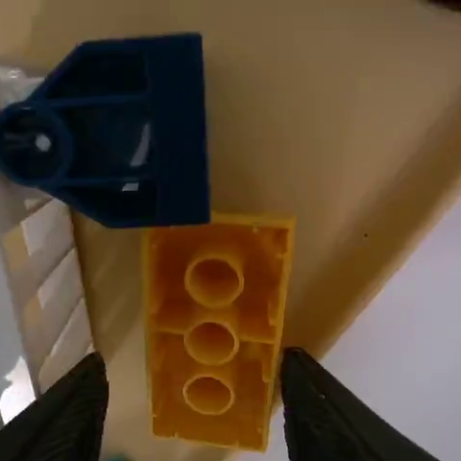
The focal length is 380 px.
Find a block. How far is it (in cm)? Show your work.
Position in the image: (216, 278)
Edges: (147, 326), (280, 335)
Size in the image = sqrt((280 - 147)**2 + (335 - 326)**2) = 133 px
Actual size ~ 3.1 cm
Distance = focal length * actual size / size in the image = 380 * 3.1 / 133 = 8.9 cm
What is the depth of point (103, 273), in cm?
11.2
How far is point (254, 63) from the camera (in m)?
0.09
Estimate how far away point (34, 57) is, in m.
0.10
